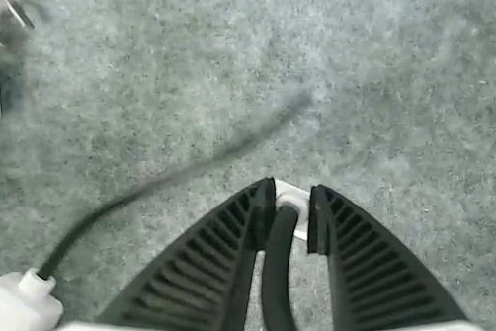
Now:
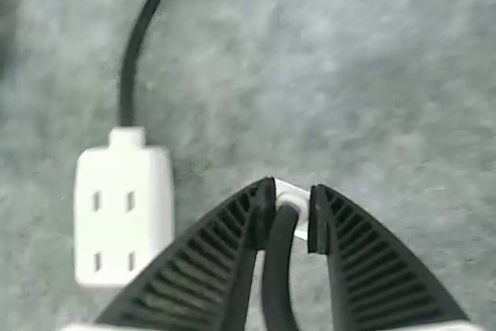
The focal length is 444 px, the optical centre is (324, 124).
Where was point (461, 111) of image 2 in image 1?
[446, 136]
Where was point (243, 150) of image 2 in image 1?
[239, 175]
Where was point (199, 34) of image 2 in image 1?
[197, 64]
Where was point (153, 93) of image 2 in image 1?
[153, 121]
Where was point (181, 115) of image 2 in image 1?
[179, 141]
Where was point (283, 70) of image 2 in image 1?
[276, 98]
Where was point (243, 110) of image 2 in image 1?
[239, 136]
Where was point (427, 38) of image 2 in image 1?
[412, 67]
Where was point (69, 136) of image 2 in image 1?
[72, 163]
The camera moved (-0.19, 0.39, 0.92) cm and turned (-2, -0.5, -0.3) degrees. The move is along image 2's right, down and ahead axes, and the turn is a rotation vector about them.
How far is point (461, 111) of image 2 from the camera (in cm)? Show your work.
Match in image 1: (446, 136)
Lens distortion: small
Without the rotation = (446, 136) rotated by (2, 0.5, 0.3) degrees = (450, 121)
Parallax in x = 450 - 461 = -11 px
Pixels from centre = 450 - 324 = 126 px
Depth = (focal length * move right - pixels from centre * move ahead) / parallax = (444 * (-0.19) - 126 * 0.92) / (-11) = (-84.36 - 115.92) / (-11) = -200.28 / (-11) = 18.2 cm
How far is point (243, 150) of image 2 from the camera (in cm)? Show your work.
Match in image 1: (239, 175)
Lens distortion: small
Without the rotation = (239, 175) rotated by (2, 0.5, 0.3) degrees = (243, 159)
Parallax in y = 159 - 150 = 9 px, too small to triangulate
Depth ≈ 17.7 cm
